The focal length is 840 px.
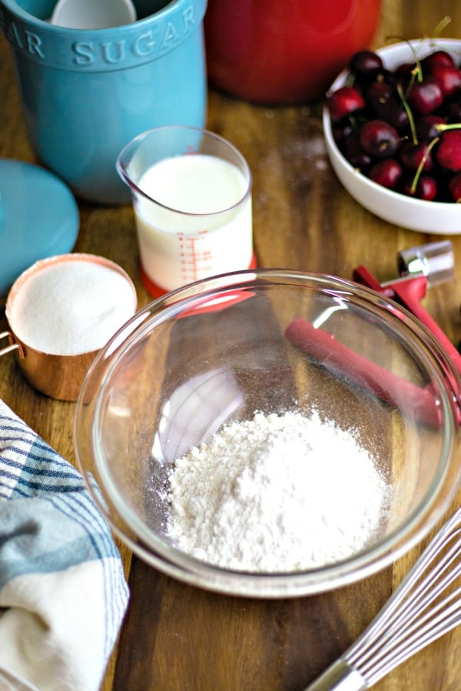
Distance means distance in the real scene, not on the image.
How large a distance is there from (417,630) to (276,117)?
638mm

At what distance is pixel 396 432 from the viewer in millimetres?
730

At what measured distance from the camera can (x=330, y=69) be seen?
3.26 feet

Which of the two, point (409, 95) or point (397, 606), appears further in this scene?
point (409, 95)

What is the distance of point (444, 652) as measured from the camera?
657mm

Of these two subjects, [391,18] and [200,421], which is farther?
[391,18]

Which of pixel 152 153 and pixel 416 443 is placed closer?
pixel 416 443

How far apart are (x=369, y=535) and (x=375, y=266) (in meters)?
0.34

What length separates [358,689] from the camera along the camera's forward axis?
61cm

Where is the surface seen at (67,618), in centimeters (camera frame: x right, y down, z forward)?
(-12, 20, 60)

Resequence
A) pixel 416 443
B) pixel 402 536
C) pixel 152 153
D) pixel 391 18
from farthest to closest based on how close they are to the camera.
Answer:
pixel 391 18
pixel 152 153
pixel 416 443
pixel 402 536

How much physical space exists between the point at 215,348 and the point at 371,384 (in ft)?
0.48

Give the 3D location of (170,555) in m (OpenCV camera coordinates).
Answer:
(-0.04, 0.15, 0.58)

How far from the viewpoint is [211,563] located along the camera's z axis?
63 centimetres

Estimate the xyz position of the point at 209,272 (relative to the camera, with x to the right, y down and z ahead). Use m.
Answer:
(-0.02, -0.07, 0.85)

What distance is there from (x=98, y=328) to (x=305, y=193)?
0.33 m

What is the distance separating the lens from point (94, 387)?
2.27 ft

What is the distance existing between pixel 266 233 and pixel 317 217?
61mm

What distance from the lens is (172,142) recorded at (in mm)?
870

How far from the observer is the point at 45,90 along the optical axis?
32.9 inches

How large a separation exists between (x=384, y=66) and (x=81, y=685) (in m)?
0.73

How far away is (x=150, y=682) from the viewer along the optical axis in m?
0.65

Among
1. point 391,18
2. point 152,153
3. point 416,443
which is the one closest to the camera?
point 416,443
